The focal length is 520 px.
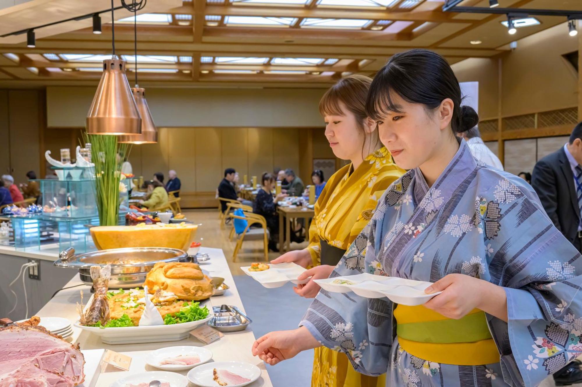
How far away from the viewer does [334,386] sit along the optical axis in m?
1.68

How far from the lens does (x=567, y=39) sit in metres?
7.79

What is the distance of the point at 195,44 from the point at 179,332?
7.94 metres

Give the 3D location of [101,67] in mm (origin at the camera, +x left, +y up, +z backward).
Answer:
(4142, 2763, -11383)

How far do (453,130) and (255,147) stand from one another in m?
16.2

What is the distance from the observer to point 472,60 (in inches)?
421

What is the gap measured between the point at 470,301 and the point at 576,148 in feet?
9.01

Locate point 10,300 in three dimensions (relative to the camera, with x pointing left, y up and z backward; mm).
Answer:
(2142, -820, -3975)

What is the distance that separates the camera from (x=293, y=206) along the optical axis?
331 inches

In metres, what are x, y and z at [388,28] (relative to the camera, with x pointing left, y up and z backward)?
(-1.60, 2.72, -8.55)

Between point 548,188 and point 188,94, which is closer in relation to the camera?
point 548,188

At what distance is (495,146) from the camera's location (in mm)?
9914

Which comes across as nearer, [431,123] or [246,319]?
[431,123]

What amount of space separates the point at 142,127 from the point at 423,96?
94.8 inches

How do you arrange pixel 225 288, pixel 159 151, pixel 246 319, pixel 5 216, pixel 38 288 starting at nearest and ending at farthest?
pixel 246 319 → pixel 225 288 → pixel 38 288 → pixel 5 216 → pixel 159 151

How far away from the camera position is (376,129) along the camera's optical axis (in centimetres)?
180

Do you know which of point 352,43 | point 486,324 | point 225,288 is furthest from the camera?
point 352,43

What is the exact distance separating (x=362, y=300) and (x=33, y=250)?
3111 millimetres

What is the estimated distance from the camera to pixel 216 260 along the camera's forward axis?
10.4 feet

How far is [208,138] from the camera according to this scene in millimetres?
17156

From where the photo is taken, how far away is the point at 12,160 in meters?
14.7

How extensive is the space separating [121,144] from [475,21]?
5947mm

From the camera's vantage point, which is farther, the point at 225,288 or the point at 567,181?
the point at 567,181
